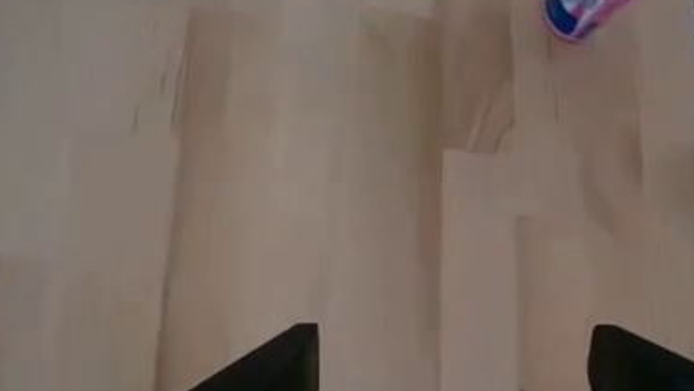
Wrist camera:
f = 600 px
Q1. In this image, which is closer: the point at (595, 63) or the point at (161, 122)?
A1. The point at (161, 122), by the look of it.

Q2. between the point at (506, 155) and the point at (362, 373) which is further from camera
A2. The farther one is the point at (506, 155).

Q3. Less than 80cm from the camera: is that where the point at (693, 353) is? (Y/N)
A3. Y

Q4. distance from the point at (595, 63) to the point at (418, 179)?
A4. I get 15.4cm.

Q5. Any idea how far the point at (161, 122) is from the point at (693, 353)?
A5. Around 33.2cm.

Q6. At what distance from the camera does the point at (451, 314) appear?
A6. Estimated at 31.3cm.

Q7. Does the point at (418, 179) sit beyond the 20cm mark from the camera? (Y/N)
A7. Y

Q8. What is the Euclidean distance between the point at (451, 314) and the point at (506, 155)?
A8. Straight line: 10.1cm.

